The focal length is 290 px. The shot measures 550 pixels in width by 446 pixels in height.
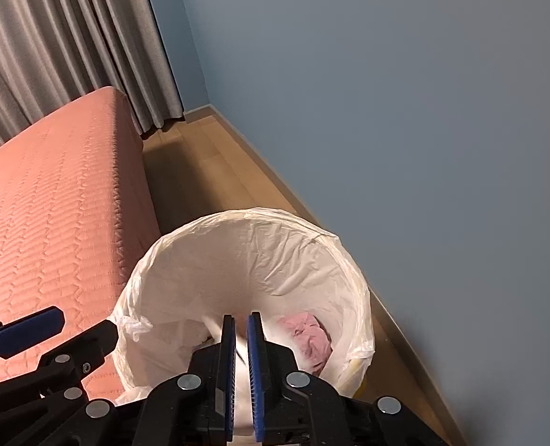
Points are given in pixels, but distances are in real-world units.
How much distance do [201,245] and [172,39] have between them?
1533 millimetres

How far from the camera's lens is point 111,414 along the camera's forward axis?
0.053 metres

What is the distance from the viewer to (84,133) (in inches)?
24.79

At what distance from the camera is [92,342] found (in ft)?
0.368

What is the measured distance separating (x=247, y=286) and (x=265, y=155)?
0.863 meters

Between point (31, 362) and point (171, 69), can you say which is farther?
point (171, 69)

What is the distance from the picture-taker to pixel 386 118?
0.478 m

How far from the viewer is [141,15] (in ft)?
3.829

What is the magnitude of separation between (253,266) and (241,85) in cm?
92.5

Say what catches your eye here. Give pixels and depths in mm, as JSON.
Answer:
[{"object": "pink paper", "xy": [309, 339], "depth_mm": 333}, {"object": "bin", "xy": [333, 249], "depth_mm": 294}]

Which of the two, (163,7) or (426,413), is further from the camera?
(163,7)

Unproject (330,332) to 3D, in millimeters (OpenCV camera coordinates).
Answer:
(72, 135, 344)

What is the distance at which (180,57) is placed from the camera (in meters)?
1.420

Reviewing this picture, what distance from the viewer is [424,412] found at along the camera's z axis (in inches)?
21.71

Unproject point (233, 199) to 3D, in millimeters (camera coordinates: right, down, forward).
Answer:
(-165, -93, 1154)

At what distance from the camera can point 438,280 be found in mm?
500

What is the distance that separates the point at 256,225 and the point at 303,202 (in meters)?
0.684
